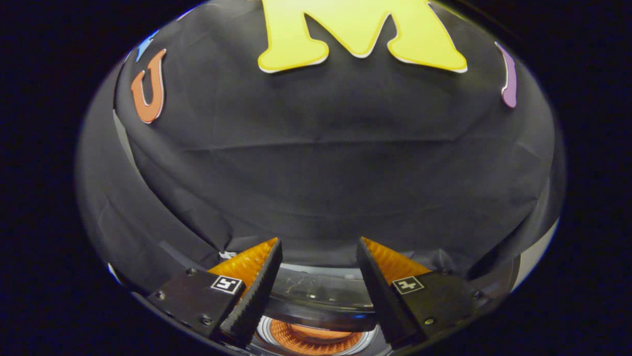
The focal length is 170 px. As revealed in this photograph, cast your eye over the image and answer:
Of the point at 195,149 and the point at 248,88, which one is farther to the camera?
the point at 195,149

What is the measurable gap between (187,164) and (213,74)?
0.397m

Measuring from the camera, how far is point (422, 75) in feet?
0.615

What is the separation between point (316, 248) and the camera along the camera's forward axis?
0.767 m

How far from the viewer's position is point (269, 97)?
274mm

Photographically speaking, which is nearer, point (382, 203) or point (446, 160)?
point (446, 160)

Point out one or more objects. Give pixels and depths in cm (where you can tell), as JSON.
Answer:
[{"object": "washing machine", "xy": [318, 332]}, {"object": "black cloth wall", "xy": [318, 159], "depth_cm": 37.3}]

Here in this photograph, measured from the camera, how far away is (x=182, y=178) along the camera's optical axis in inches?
21.21

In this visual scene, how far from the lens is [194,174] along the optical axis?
1.657ft

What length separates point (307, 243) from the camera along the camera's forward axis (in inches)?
29.08

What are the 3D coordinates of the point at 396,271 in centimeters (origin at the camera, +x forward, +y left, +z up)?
(8.2, -5.2, -7.1)

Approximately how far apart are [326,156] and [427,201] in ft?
1.167

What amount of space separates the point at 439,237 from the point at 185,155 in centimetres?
113.7

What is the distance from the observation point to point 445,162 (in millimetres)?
312

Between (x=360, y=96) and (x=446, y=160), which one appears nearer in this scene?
(x=360, y=96)

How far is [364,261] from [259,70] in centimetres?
35.8

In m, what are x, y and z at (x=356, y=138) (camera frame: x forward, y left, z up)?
(0.315, -0.081, 0.091)

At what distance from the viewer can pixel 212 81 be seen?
0.809 ft
